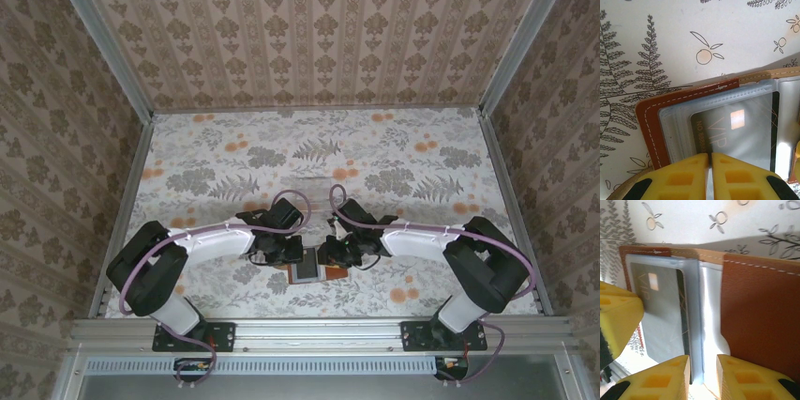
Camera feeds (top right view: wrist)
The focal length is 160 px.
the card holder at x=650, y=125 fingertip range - 0.039m.
